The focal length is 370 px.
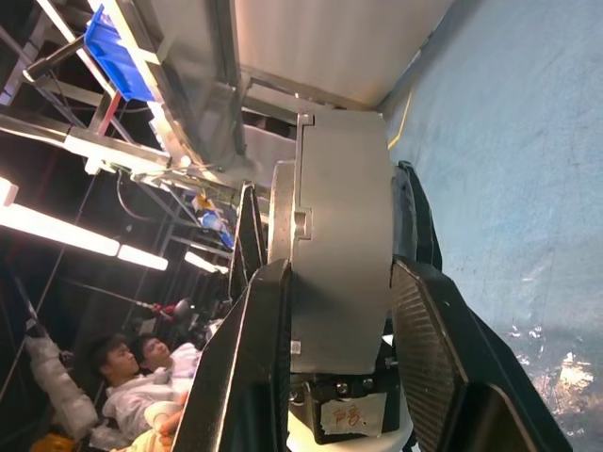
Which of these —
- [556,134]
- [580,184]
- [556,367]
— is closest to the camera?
[556,367]

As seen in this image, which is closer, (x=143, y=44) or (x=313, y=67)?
(x=143, y=44)

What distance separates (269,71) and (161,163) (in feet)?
1.127

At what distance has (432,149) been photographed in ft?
1.617

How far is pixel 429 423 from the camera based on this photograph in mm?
69

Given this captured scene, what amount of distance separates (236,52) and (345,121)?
2.613 feet

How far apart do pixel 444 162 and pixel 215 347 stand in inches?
16.80

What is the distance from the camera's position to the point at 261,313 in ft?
0.232

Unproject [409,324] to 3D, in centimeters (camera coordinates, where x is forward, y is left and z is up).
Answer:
(8.0, -2.4, -2.2)

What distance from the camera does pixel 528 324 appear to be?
0.222 meters

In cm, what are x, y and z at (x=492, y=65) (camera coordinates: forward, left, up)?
(38.8, -20.6, 16.8)

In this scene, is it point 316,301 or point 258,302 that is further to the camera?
point 316,301

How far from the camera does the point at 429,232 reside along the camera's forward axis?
117 mm

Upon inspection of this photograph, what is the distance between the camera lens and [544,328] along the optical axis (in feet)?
0.684

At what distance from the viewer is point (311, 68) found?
85.9 centimetres

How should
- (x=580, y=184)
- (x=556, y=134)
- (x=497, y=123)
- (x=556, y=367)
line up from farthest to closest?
(x=497, y=123), (x=556, y=134), (x=580, y=184), (x=556, y=367)

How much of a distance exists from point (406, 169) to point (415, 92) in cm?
63.4

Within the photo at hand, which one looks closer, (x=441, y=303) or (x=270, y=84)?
(x=441, y=303)

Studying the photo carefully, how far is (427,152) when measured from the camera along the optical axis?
512 mm

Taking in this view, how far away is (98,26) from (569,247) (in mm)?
615

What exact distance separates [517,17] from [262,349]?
17.16 inches

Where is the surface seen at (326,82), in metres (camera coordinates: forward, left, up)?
(0.889, -0.072, 0.343)

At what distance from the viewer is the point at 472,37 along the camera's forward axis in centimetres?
47.0
